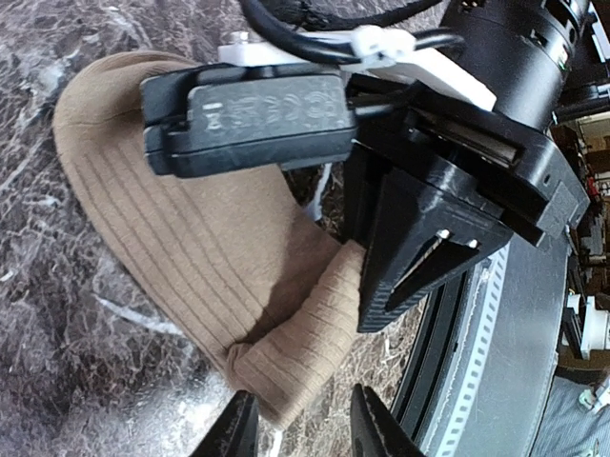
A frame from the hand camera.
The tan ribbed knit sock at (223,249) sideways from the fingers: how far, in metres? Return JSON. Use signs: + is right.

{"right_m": -0.033}

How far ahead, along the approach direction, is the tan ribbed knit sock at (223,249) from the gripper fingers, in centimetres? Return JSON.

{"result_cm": 5.4}

